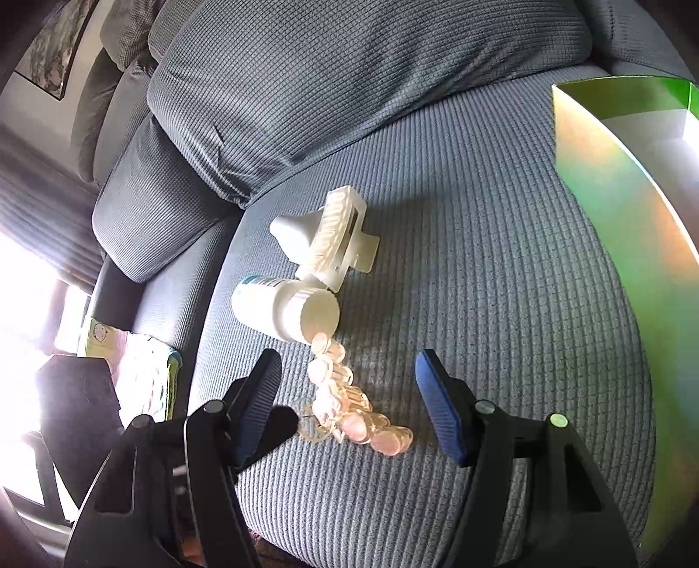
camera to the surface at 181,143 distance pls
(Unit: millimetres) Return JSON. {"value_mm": 373}
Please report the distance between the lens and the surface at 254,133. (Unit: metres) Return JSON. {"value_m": 0.330}
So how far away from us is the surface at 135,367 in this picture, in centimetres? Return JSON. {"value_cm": 51.3}
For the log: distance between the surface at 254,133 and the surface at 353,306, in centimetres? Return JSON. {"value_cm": 30.2}
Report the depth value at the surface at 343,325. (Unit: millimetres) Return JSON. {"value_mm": 208}
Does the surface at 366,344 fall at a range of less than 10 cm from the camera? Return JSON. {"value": false}
